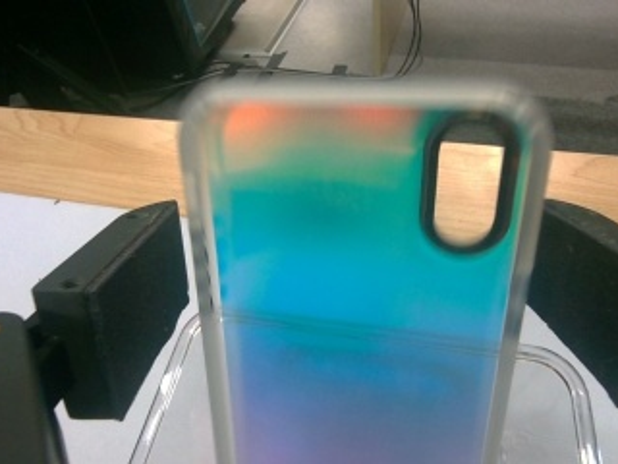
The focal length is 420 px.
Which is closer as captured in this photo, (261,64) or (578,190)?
(578,190)

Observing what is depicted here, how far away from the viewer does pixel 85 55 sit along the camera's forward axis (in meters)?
1.321

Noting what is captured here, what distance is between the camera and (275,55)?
5.485 ft

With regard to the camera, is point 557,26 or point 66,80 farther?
point 557,26

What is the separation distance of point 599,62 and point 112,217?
171.5 centimetres

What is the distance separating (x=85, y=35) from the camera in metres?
1.278

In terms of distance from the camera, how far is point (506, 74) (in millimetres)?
1455

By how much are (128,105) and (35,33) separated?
30.5 cm

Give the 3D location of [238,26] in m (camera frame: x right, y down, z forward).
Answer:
(-0.305, -0.896, 1.831)

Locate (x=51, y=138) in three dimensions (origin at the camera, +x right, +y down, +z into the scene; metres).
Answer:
(-0.205, -0.075, 0.339)

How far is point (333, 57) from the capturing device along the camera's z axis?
1.625m

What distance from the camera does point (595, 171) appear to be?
9.91 inches

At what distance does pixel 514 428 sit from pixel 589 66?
5.482ft

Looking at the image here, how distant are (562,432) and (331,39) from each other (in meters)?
1.767

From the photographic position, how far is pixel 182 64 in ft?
4.832

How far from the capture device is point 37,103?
4.427ft

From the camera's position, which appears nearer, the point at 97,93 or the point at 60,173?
the point at 60,173

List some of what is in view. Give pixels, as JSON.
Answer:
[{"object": "iridescent teal phone case", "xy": [340, 290]}]
